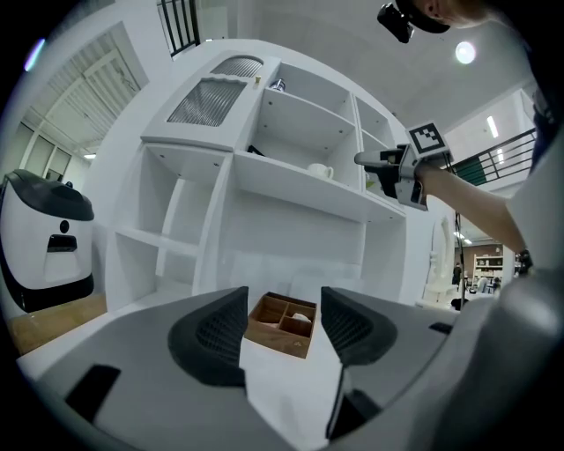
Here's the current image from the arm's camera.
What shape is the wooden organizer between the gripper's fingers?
It is a rectangular box with an open top divided into compartments.
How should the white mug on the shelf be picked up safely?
Grip it gently by its handle or body and keep it upright so it doesn't knock against the shelf.
Of the point at 383,186 and the point at 287,300, which has the smaller depth? Answer in JSON.
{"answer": "point at 383,186"}
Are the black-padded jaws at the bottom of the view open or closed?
They are open.
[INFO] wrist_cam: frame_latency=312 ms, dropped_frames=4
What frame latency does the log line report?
The log line reports a frame latency of 312 ms.
What's the depth to the small cup at 319,170, in cm? Answer in JSON.
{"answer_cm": 43.7}
Can you tell how far the point at 350,237 is from the camera, in cm? Answer in JSON.
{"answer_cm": 66.7}
